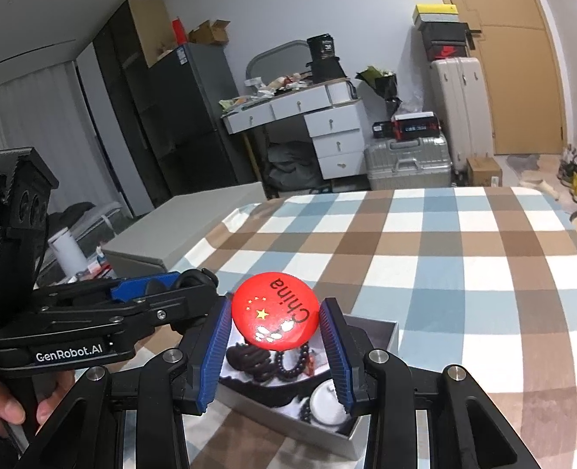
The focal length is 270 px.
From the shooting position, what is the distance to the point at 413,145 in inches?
48.44

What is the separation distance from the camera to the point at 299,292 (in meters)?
0.13

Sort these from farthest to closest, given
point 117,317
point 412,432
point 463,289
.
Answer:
point 463,289 > point 117,317 > point 412,432

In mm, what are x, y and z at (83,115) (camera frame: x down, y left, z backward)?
(-1455, 2466, -2316)

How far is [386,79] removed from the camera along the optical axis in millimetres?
1469

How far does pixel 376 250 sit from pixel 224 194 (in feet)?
1.61

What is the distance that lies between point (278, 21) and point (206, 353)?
2.37 metres

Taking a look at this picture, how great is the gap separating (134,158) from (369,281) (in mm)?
2978

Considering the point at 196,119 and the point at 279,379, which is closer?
the point at 279,379

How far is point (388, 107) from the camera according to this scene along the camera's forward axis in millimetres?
1667

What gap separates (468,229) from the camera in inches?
13.49

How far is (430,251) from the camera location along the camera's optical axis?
33.5 cm

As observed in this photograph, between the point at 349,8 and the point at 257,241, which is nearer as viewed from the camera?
the point at 257,241

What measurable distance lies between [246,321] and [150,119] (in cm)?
266.6

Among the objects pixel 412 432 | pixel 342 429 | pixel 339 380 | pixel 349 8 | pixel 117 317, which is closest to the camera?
pixel 412 432

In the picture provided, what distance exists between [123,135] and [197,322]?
3.06 metres

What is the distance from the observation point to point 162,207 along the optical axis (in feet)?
2.82

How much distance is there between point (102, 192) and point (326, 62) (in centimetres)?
293.3

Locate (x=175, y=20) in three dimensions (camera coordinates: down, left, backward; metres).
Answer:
(-1.939, 0.996, -1.688)

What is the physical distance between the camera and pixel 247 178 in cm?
218.1

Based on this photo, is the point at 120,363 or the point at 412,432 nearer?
the point at 412,432

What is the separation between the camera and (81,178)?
250.5 centimetres

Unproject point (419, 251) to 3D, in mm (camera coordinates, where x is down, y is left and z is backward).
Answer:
(23, -182, -343)
